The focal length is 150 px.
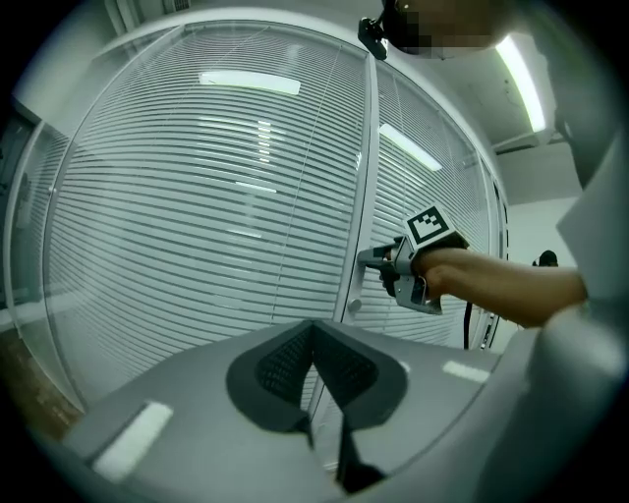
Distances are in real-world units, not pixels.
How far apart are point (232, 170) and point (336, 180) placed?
0.258 m

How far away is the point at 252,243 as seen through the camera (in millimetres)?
307

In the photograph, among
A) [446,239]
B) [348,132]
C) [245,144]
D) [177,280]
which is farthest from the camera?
[348,132]

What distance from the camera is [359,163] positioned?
385 mm

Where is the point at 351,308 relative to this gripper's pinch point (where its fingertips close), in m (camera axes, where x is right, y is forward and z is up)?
(0.081, 0.232, -0.090)

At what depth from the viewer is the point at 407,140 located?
45.5 centimetres

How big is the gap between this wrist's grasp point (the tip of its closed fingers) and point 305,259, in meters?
0.237

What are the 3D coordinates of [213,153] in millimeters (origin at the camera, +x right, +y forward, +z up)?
(-239, 275, 229)

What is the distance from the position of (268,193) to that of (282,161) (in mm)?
90

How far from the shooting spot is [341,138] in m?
0.373

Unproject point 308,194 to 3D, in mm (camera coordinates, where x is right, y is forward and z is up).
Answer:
(-16, 345, 136)

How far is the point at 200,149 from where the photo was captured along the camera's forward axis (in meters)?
0.264

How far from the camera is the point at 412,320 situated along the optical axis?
0.449 meters

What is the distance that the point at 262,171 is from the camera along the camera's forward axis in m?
0.312

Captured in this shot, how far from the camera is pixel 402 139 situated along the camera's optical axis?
0.446 metres

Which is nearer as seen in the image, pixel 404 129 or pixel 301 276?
pixel 301 276

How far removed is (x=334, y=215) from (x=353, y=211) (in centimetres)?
5.4

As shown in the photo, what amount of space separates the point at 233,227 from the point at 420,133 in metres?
0.846

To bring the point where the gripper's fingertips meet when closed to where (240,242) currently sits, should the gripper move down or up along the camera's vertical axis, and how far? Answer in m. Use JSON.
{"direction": "up", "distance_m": 0.071}

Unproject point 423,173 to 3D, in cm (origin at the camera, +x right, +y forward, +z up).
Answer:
(42.8, 47.2, 30.5)

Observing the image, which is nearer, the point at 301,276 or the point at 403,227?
the point at 301,276

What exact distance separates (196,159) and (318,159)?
30.5 centimetres

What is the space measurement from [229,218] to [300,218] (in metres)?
0.158

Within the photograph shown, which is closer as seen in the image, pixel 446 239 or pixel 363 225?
pixel 446 239

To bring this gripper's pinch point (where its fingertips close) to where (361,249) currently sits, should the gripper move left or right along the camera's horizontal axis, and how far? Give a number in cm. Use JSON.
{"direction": "right", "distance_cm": 10.5}

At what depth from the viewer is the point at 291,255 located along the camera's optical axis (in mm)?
333

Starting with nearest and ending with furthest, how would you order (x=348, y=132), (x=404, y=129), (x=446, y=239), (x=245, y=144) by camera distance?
(x=446, y=239) < (x=245, y=144) < (x=348, y=132) < (x=404, y=129)
